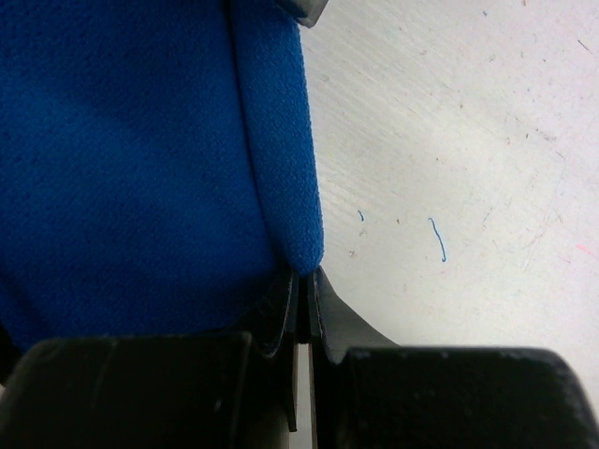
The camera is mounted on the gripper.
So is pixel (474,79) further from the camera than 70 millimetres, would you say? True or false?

true

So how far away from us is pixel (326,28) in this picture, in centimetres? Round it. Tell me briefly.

Along the camera's viewing axis, pixel (326,28) is 16 centimetres out.

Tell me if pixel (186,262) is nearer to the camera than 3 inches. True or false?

false

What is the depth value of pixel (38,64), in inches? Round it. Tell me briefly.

Pixel (38,64) is at a depth of 5 inches.

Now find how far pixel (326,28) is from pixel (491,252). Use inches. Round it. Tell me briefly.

Pixel (326,28) lies at a distance from pixel (491,252) of about 5 inches.

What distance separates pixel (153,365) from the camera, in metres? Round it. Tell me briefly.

From where the picture was taken, pixel (153,365) is about 0.03 metres away.

